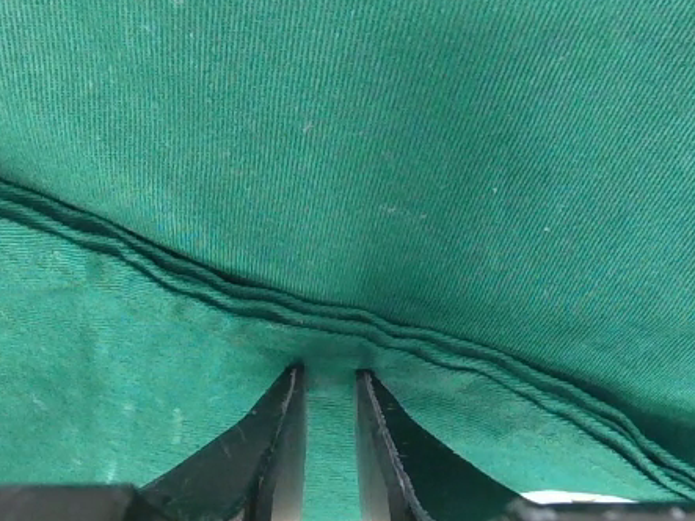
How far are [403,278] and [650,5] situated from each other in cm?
6.0

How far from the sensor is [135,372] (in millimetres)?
140

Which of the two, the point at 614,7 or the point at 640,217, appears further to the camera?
the point at 640,217

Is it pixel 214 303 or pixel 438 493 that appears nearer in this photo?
pixel 438 493

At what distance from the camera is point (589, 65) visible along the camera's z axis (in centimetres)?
9.1

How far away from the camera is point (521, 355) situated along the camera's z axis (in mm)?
131

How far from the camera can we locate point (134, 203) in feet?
0.374

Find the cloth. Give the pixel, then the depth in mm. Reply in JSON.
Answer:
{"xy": [369, 112], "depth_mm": 99}

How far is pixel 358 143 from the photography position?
0.338 feet

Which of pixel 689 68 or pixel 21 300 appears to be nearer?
pixel 689 68

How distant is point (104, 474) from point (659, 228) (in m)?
0.149

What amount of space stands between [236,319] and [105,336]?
0.104 ft

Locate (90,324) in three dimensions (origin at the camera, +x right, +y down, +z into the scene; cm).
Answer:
(-5.5, 1.4, 13.0)

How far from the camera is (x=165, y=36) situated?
0.094m

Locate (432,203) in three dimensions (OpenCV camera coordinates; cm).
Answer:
(1.5, -1.0, 10.9)

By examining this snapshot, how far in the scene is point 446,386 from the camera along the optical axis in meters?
0.133

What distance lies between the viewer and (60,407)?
0.148 metres

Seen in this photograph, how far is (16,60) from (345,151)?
0.176ft
